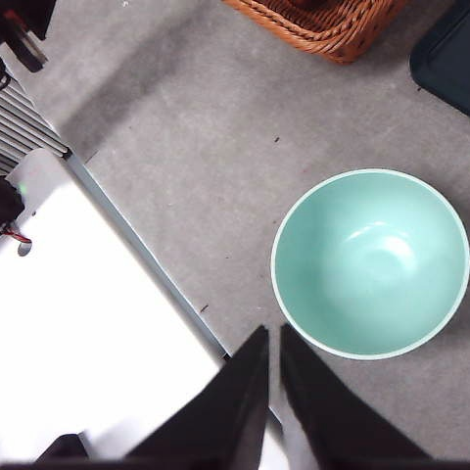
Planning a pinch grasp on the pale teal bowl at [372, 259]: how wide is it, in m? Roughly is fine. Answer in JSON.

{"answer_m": 0.12}

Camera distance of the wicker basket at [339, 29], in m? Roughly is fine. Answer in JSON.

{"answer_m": 0.32}

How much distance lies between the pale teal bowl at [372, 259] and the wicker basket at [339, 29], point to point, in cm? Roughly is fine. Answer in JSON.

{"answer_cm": 17}

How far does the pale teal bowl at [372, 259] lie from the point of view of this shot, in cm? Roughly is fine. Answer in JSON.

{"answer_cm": 32}

